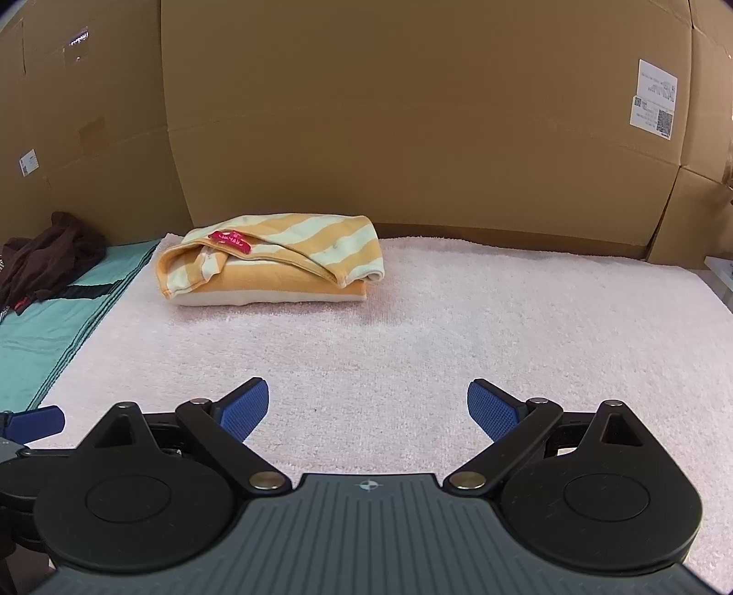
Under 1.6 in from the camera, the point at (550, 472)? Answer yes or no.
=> No.
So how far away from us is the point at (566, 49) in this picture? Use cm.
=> 24.3 cm.
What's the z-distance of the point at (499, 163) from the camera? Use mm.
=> 339 mm.
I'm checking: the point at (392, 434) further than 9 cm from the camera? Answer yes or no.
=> Yes.
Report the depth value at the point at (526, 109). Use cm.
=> 29.5 cm.
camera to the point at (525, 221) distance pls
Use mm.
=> 383 mm.
